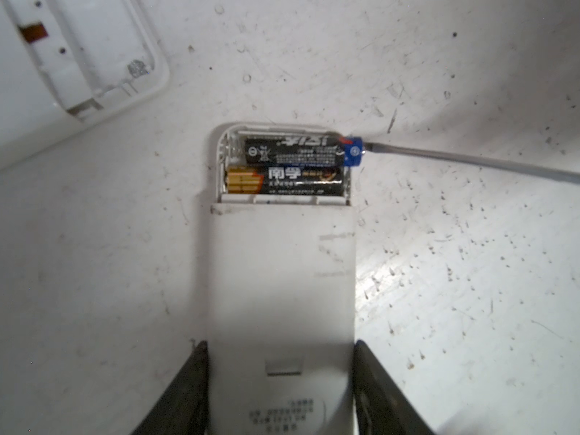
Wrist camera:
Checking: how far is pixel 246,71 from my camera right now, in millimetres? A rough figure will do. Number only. 99
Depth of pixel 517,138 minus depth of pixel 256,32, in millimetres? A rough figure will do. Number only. 24
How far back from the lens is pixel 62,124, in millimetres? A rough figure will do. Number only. 80
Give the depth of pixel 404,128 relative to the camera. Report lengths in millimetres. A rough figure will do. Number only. 112
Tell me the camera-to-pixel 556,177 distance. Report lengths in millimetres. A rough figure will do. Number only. 128
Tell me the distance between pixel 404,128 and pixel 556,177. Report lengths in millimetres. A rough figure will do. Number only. 85
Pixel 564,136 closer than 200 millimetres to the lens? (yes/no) Yes
